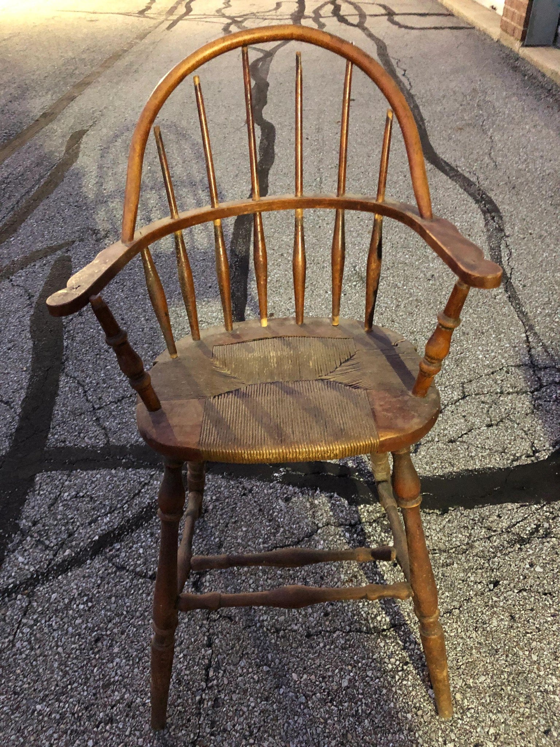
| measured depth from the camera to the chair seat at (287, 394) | 4.4 feet. |
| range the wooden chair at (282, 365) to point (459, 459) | 1.9 feet. |
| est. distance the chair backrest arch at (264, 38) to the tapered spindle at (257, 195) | 0.8 feet. |
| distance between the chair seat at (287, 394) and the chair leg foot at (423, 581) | 1.2 feet. |
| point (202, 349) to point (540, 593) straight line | 2.5 feet. |
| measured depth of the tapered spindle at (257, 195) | 4.6 feet. |
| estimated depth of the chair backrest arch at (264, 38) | 4.3 feet. |
